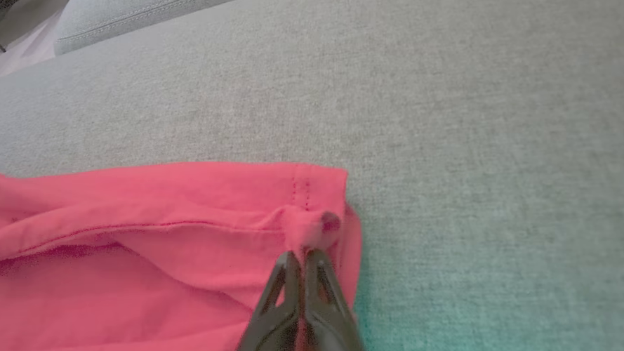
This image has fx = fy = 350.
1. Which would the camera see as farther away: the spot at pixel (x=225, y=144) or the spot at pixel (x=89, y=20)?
the spot at pixel (x=89, y=20)
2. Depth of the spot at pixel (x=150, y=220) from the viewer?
about 12.5cm
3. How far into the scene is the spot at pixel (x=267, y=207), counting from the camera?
about 12.5cm
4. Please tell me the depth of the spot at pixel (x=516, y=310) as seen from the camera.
about 10.0cm
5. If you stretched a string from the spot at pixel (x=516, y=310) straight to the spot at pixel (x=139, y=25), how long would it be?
about 54.5cm
